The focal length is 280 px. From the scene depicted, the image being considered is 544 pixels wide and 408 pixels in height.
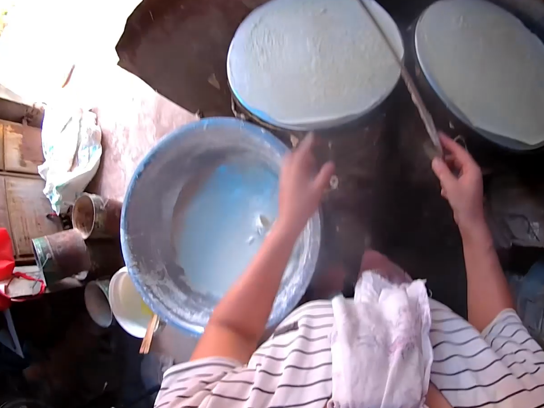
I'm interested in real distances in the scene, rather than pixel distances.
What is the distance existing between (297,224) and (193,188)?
21.58 inches

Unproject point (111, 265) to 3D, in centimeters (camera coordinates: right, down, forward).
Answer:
(-103.8, 39.5, 153.8)

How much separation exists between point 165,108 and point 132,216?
1.210 m

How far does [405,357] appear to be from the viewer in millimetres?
173

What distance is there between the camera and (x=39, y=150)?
1.593m

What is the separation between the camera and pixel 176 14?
2.101 feet

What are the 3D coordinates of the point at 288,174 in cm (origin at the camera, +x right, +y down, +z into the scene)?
(2.6, -4.5, 42.3)

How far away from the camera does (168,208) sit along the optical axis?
835mm

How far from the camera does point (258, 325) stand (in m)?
0.378

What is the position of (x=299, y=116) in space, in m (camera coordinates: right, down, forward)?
(0.052, -0.162, 0.496)

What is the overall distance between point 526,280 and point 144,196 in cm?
138.1

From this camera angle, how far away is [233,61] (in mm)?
550

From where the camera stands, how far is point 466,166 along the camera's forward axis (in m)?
0.324

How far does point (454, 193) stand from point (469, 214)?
0.038 m

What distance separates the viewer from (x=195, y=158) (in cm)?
77.5

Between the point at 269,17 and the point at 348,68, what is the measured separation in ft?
0.778

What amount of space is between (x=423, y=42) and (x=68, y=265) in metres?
1.819

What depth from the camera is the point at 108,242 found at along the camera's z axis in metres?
1.655
